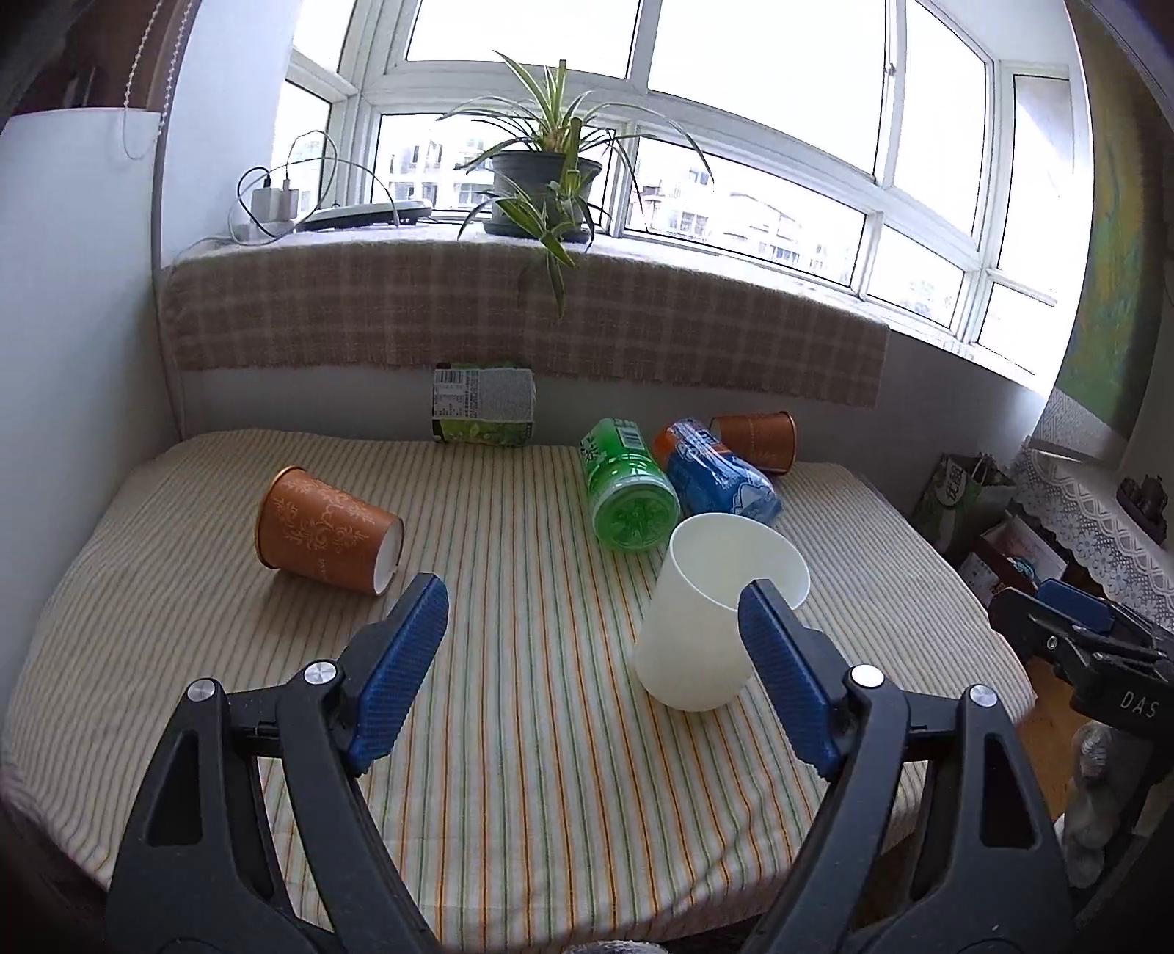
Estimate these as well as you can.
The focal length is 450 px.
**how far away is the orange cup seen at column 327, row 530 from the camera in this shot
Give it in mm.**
234

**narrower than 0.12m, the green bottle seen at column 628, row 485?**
Yes.

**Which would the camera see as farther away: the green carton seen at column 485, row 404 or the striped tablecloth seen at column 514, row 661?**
green carton

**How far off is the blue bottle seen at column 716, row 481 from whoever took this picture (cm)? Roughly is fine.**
36

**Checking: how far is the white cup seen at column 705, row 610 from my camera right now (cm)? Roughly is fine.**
19

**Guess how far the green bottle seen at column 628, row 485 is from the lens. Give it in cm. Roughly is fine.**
32

